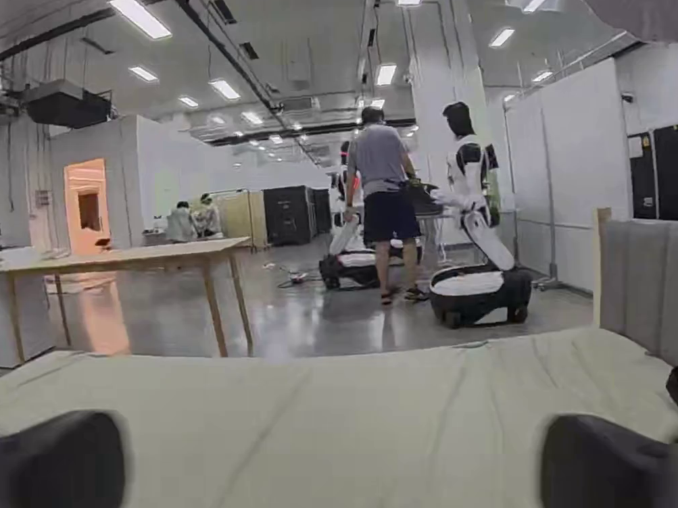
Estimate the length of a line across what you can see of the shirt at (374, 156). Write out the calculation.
Actual size: about 56.5 cm
Edges: (368, 126), (382, 191)
Apparent size = sqrt((382 - 368)^2 + (191 - 126)^2) = 66 px
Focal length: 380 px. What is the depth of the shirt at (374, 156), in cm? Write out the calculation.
Depth = focal length * actual size / apparent size = 380 * 56.5 / 66 = 325.3 cm
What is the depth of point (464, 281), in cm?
247.2
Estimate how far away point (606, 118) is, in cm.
218.9
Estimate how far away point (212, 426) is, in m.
0.754
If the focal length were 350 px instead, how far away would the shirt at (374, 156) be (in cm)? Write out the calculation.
Depth = focal length * actual size / apparent size = 350 * 56.5 / 66 = 299.6 cm
